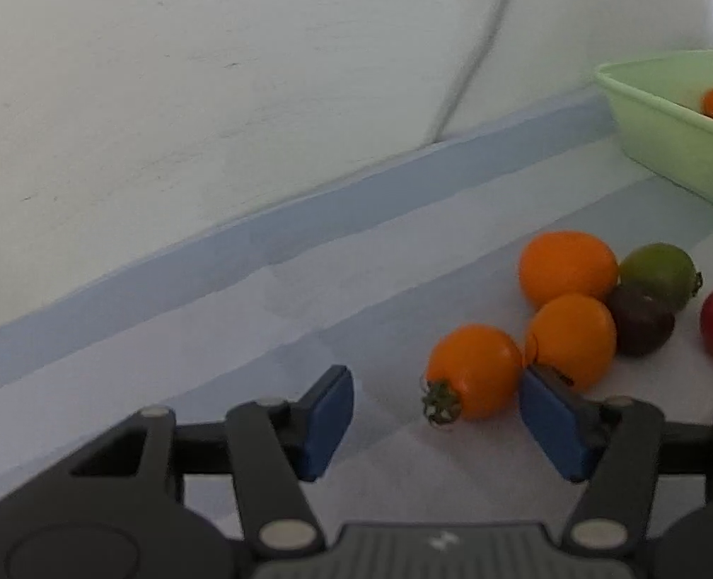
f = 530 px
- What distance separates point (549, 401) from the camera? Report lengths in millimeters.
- Approximately 114 millimeters.
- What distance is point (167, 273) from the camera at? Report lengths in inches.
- 10.5 inches or so.
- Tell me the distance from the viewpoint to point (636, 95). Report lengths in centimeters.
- Close to 24.1 centimeters.
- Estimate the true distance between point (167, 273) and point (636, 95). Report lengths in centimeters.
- approx 26.7 centimeters
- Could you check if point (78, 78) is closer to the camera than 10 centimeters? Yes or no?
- No.
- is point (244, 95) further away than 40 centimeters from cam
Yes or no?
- No.
